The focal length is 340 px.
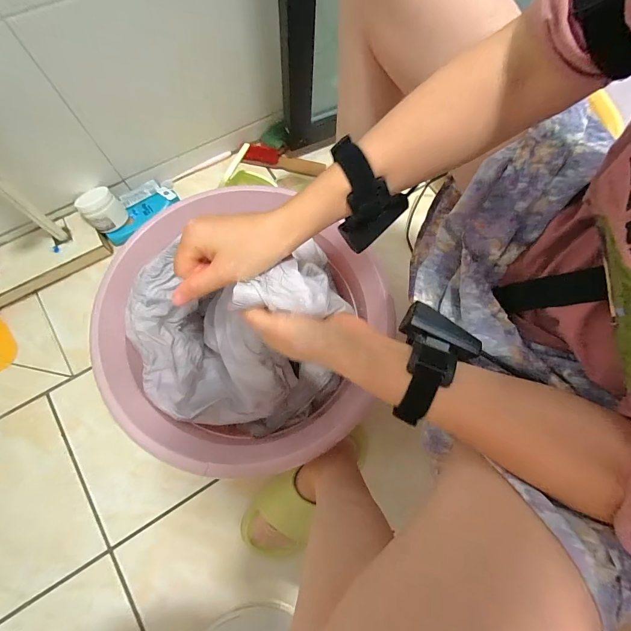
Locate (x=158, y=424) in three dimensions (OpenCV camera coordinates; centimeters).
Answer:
(-22.2, 15.5, 47.9)

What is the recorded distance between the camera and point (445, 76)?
250 millimetres

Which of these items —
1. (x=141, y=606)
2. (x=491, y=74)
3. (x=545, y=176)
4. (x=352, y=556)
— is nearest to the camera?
(x=491, y=74)

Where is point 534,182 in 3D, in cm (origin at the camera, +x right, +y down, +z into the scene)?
(21.7, -13.2, 33.6)

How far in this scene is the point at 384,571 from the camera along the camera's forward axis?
23.9 centimetres

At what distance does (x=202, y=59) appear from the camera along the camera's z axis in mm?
607

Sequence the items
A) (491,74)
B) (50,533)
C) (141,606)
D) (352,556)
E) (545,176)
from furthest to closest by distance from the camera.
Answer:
(50,533) → (141,606) → (545,176) → (352,556) → (491,74)

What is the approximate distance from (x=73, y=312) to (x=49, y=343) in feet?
0.24

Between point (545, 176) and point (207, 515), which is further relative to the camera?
point (207, 515)

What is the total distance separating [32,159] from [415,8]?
68.7 centimetres

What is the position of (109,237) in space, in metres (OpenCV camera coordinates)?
(-0.437, -0.166, 0.719)

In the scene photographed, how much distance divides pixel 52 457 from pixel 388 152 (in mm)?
762

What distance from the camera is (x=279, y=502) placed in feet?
1.92

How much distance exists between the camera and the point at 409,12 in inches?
12.82

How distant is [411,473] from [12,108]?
0.95m

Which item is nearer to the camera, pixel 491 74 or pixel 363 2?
pixel 491 74

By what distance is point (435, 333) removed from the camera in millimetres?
300

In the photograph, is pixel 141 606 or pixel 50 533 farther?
pixel 50 533

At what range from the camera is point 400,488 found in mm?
633

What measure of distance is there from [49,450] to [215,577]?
15.15 inches

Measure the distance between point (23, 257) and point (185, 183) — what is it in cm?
36.5

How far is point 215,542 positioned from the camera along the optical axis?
22.92 inches

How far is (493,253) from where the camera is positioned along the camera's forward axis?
0.36 metres
